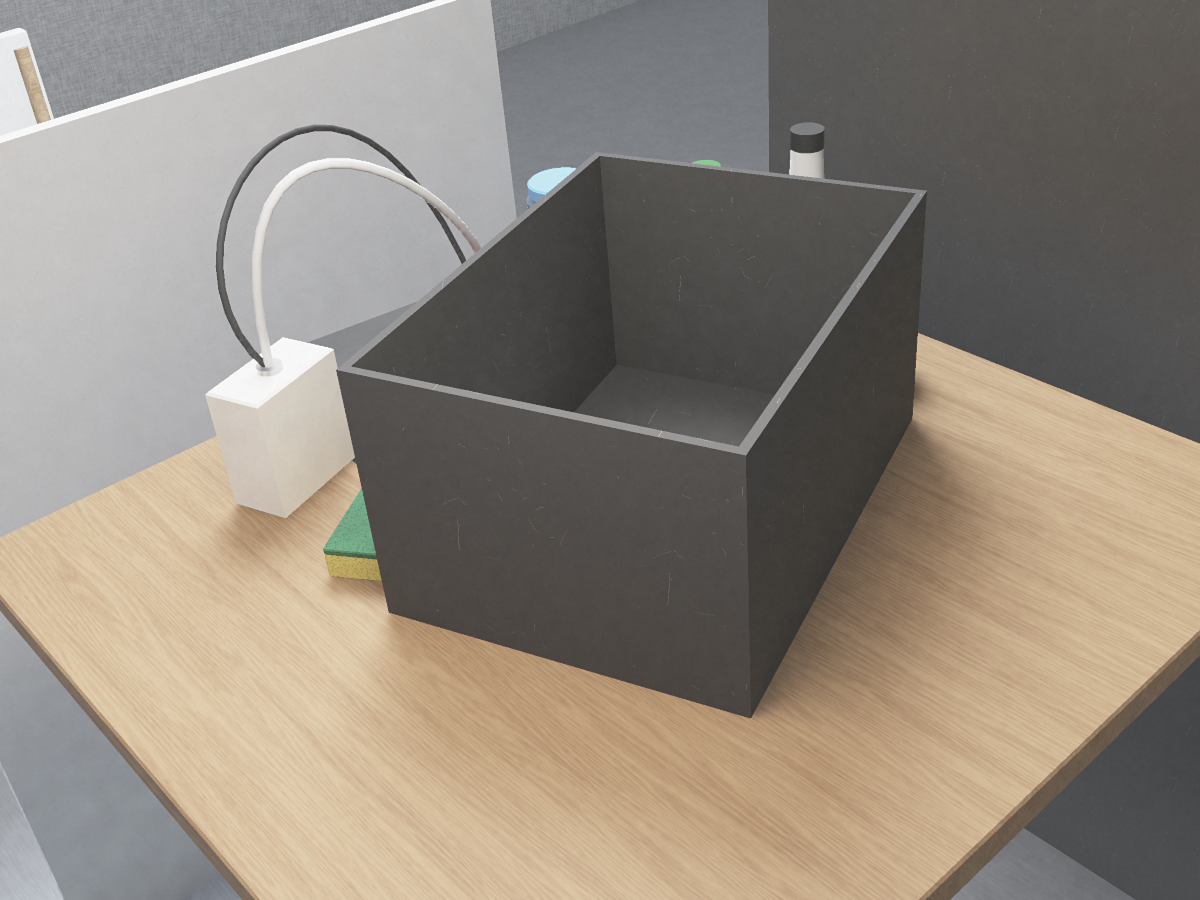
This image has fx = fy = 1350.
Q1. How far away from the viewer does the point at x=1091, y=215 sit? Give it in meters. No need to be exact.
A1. 1.38

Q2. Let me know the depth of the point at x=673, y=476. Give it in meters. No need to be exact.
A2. 0.84

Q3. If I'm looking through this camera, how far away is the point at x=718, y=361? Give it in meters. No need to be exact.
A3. 1.27

